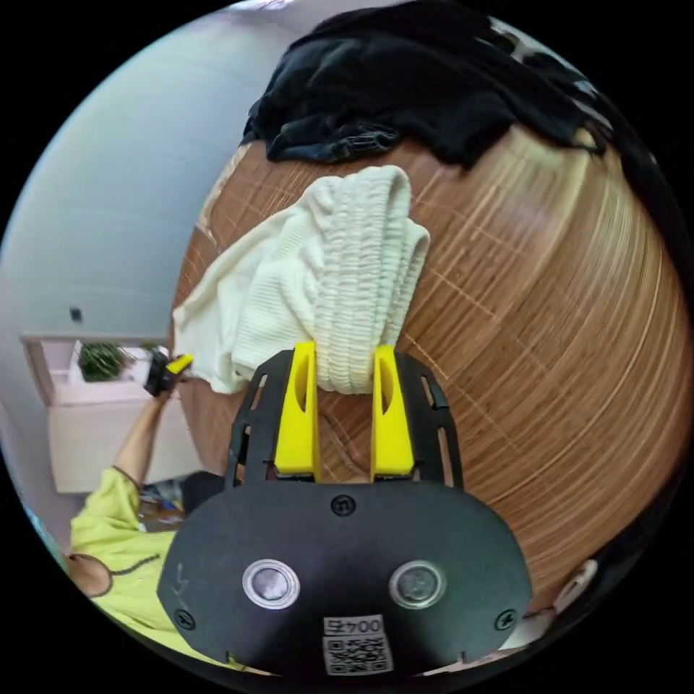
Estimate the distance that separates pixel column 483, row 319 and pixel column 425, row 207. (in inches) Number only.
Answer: 4.4
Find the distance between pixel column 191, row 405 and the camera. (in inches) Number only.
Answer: 20.0
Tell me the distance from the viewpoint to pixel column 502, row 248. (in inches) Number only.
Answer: 4.6
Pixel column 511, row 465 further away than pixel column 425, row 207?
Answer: No
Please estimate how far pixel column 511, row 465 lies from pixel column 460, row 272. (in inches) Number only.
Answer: 6.5
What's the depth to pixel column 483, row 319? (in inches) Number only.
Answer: 5.2
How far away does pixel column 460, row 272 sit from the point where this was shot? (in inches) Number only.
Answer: 5.4
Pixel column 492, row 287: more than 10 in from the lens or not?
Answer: No
